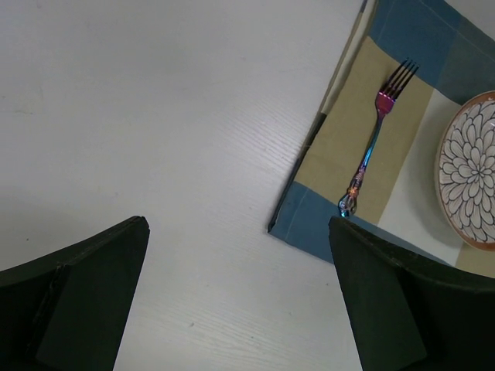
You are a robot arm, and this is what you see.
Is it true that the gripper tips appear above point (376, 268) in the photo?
Yes.
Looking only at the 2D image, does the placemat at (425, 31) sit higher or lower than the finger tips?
Higher.
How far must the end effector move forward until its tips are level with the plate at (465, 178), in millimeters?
183 millimeters.
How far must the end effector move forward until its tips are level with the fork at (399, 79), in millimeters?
260 millimeters.
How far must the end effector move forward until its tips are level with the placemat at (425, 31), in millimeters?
317 millimeters.
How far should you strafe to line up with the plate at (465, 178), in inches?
Right: 11.7 inches.
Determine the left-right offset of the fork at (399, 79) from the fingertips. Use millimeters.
Right: 193 millimeters.
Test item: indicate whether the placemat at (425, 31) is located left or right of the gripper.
Right.
